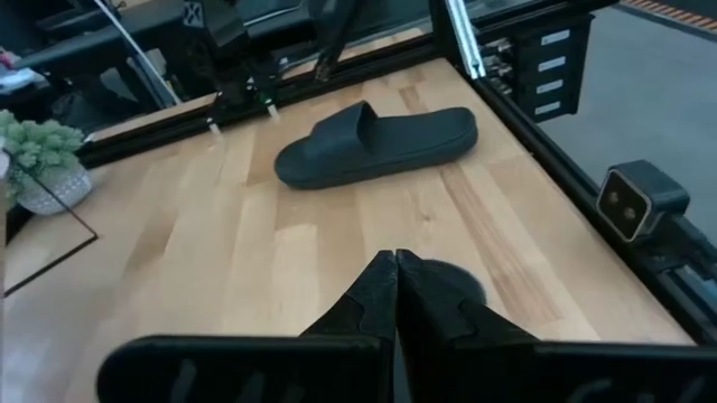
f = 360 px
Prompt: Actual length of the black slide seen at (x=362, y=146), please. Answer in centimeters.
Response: 23.5 cm

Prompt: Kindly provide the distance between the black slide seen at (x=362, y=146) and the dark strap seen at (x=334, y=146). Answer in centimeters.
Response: 3.0 cm

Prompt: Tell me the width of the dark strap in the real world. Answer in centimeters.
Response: 7.8 cm

